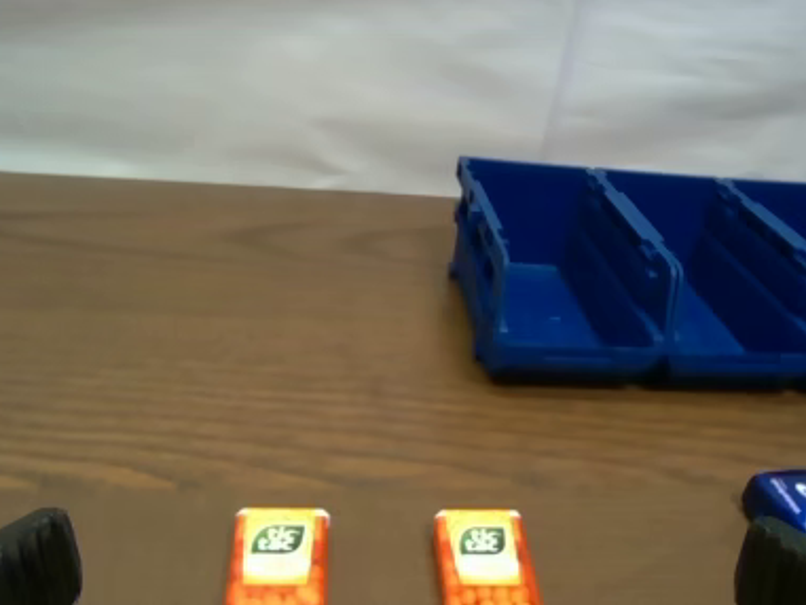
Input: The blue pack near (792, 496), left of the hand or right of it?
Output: right
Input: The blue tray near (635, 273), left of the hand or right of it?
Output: right
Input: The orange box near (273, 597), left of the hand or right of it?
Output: left
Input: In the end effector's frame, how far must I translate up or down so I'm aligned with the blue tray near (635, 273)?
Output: down: 9 cm
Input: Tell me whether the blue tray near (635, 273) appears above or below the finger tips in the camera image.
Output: above
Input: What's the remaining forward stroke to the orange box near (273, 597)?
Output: approximately 11 cm
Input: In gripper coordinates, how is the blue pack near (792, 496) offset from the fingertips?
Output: right: 17 cm, down: 14 cm and forward: 18 cm
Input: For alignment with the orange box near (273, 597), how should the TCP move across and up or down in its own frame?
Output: left: 5 cm and down: 14 cm
